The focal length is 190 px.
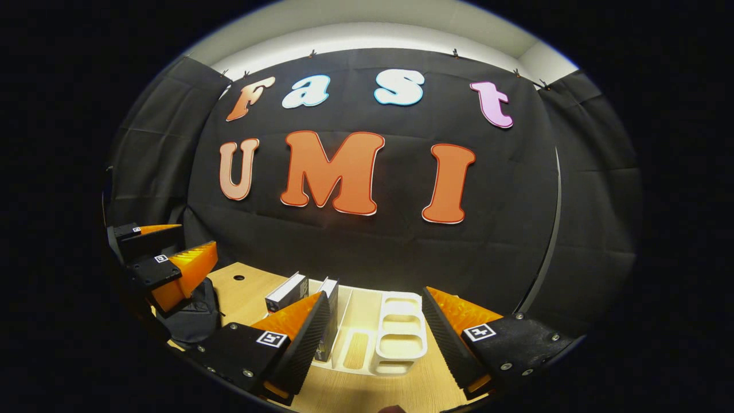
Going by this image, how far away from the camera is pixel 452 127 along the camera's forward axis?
539 millimetres

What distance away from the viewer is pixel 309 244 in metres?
0.684

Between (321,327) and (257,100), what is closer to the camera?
(321,327)

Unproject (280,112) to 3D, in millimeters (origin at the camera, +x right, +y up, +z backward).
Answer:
(-376, 483, -614)

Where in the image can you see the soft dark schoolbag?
[192,321]

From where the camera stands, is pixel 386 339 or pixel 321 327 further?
pixel 386 339

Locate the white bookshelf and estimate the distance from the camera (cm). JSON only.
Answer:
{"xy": [395, 338], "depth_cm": 28.2}

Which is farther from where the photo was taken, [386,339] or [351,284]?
[351,284]

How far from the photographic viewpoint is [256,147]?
636 millimetres

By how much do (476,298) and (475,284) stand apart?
0.321ft

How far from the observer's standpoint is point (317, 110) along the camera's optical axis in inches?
23.60

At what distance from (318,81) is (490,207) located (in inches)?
35.72

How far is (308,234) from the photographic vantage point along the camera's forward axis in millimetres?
676

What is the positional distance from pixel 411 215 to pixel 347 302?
0.371 metres

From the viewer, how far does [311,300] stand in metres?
0.129

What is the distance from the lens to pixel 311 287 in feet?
1.523

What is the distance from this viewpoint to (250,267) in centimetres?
77.6

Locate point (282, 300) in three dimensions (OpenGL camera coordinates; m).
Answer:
(-0.160, -0.187, -0.280)

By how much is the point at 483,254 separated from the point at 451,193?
309mm
